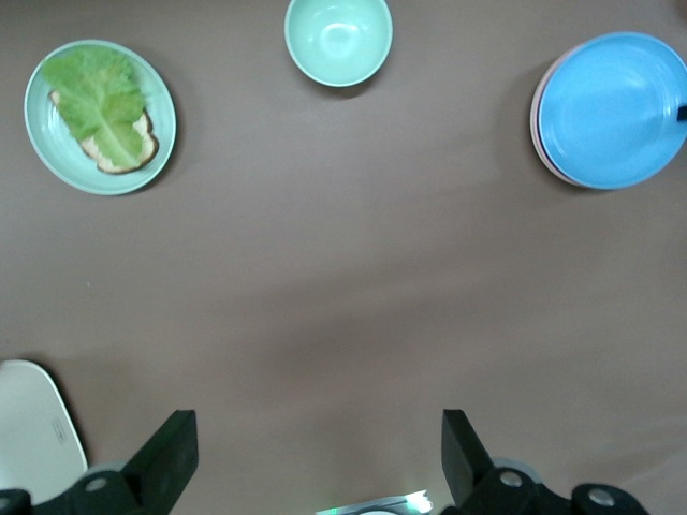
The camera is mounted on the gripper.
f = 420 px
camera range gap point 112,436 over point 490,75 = 4 inches.
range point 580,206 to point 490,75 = 9 inches.
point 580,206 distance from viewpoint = 25 inches.
